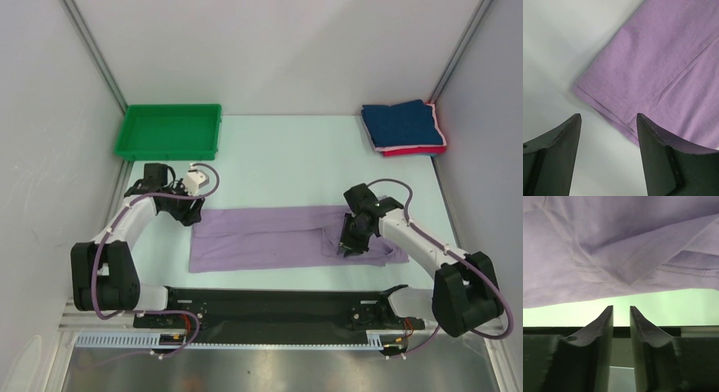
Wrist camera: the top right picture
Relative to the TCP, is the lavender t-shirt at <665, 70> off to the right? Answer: Yes
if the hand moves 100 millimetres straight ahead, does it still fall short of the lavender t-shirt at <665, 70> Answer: No
